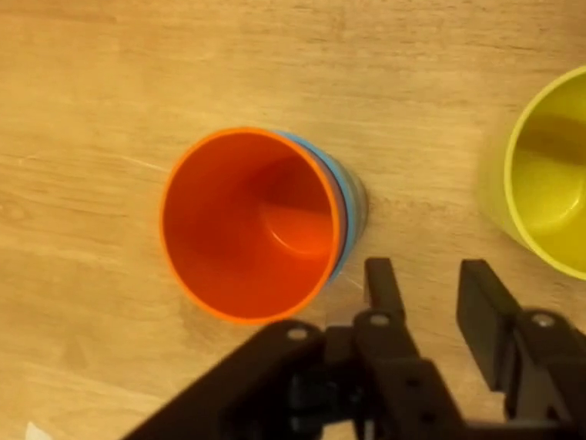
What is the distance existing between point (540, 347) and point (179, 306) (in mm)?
274

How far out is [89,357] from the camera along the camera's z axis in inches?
15.05

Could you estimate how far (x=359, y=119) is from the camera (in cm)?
30.7

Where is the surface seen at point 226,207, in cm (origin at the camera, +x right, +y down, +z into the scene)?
(-3.2, -0.6, 27.7)

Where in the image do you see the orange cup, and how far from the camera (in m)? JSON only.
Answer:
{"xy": [243, 226], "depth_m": 0.291}

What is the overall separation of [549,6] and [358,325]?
22.3 centimetres

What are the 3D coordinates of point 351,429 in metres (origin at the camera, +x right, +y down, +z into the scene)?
(0.034, 0.123, 0.327)

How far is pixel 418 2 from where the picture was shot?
29.2 centimetres

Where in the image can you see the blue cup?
(353, 200)

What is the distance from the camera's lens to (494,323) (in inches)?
5.26

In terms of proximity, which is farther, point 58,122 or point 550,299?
point 58,122

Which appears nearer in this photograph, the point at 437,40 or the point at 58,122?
the point at 437,40

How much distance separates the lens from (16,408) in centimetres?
40.7

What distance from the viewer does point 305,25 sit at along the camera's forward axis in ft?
1.025

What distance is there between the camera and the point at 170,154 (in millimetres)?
347

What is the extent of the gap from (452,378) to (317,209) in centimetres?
11.9

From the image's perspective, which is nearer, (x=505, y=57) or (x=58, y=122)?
(x=505, y=57)

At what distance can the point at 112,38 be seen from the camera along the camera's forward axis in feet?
1.156

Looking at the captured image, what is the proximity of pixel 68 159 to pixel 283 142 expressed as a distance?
21.2cm
